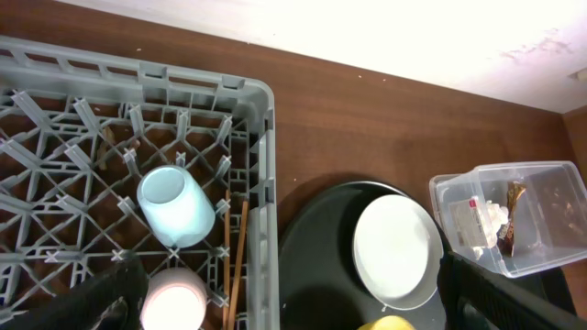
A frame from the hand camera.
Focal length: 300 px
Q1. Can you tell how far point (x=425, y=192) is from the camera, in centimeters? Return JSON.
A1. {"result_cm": 59.0}

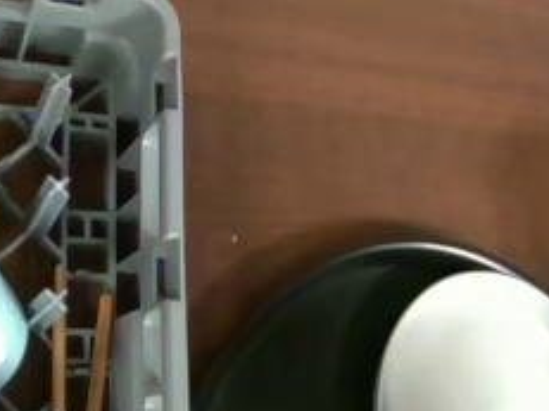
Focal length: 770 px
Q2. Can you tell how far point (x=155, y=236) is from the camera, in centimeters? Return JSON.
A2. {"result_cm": 38.0}

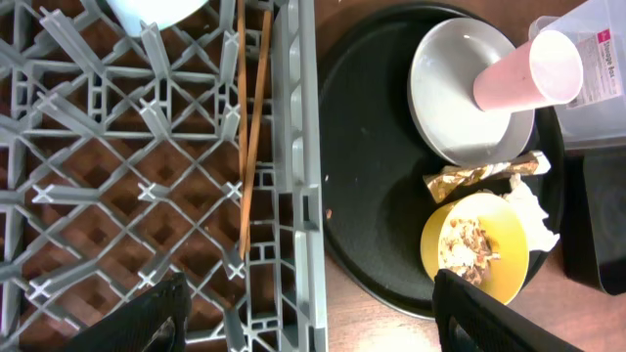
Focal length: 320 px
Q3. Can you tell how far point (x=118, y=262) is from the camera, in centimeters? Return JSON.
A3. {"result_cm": 26.5}

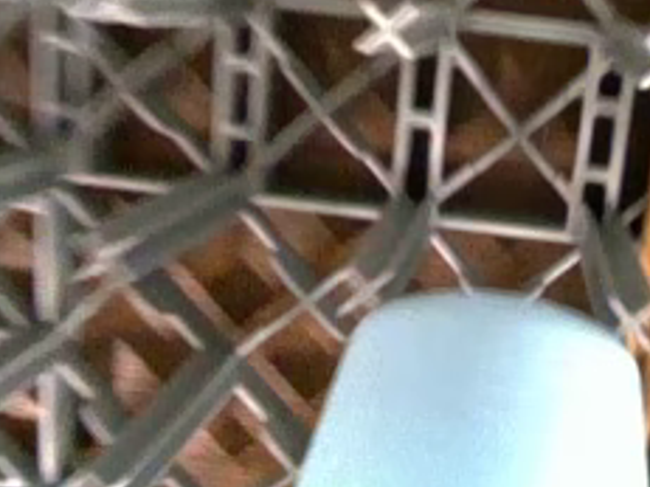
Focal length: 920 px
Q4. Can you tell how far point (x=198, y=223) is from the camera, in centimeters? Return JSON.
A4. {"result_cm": 25.9}

